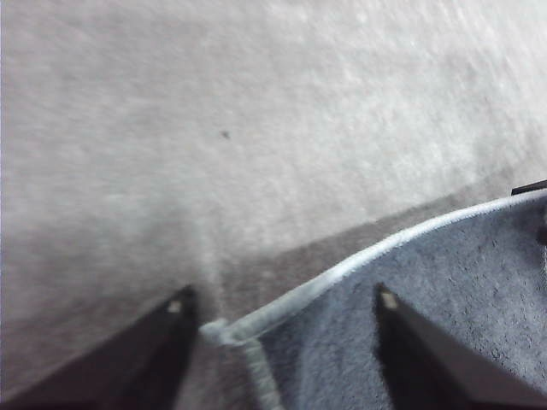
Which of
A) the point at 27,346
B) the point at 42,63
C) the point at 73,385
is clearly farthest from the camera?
the point at 42,63

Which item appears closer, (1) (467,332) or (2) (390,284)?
(2) (390,284)

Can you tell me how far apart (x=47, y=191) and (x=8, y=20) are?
5.7 centimetres

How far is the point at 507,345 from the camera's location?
0.713 ft

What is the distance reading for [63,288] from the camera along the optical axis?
4.29 inches

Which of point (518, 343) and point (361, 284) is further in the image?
point (518, 343)

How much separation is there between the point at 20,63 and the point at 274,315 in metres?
0.111

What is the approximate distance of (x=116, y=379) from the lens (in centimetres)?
7.4

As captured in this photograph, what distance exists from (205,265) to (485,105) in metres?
0.251

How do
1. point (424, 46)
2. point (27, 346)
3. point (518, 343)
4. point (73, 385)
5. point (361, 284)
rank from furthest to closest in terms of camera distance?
point (424, 46) → point (518, 343) → point (361, 284) → point (27, 346) → point (73, 385)

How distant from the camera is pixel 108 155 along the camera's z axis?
12.6 cm

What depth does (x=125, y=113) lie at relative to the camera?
0.133 metres

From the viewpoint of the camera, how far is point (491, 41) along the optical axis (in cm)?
32.9

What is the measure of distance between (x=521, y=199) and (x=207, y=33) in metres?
0.200

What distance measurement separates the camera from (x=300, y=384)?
141mm

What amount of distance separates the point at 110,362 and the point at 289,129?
0.395 feet

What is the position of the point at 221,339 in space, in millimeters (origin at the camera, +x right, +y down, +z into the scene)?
(-20, 44, 126)

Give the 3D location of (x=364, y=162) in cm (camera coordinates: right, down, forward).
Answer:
(4.0, -2.1, 19.5)

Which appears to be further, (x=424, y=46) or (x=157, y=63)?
(x=424, y=46)

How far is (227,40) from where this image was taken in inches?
6.60

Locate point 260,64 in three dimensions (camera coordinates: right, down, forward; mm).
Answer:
(-11, -63, 174)

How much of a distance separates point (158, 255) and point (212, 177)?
1.40 inches

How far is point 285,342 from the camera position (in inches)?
5.55
